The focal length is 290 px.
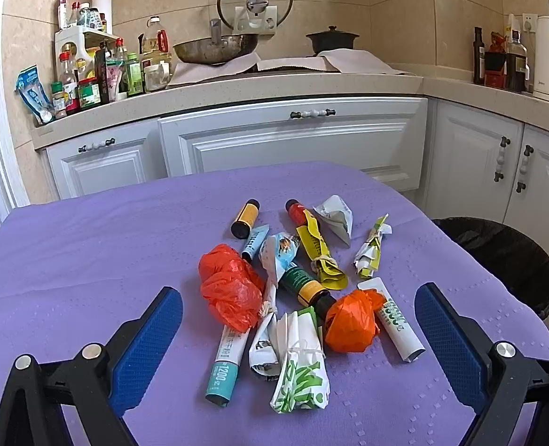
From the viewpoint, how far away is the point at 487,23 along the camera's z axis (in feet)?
2.31

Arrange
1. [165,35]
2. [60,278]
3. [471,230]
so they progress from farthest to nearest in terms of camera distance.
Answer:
[165,35] → [471,230] → [60,278]

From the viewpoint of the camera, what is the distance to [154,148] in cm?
70.7

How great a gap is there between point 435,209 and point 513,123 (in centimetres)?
43.2

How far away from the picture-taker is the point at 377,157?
803 mm

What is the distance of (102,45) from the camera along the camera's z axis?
786mm

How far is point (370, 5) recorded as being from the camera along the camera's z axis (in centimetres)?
104.6

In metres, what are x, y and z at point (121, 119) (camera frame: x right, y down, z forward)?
(-0.409, -0.264, 0.646)

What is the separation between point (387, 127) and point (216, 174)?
52.7 centimetres

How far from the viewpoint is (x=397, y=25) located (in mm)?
915

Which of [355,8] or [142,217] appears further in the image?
[355,8]

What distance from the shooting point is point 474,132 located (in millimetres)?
616

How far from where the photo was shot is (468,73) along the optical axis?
80.9cm

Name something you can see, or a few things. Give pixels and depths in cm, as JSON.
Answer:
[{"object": "wok", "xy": [213, 49], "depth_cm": 77.8}, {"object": "green-white wrapper", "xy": [301, 369], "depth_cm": 16.3}, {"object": "black pot", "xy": [332, 39], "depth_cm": 87.5}, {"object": "purple-clothed table", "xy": [58, 269], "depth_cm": 30.3}]

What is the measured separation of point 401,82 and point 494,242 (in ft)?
1.81

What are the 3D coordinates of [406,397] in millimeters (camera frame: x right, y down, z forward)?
(85, 119, 153)

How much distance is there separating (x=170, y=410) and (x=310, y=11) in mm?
1420

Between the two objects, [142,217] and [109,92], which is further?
[109,92]
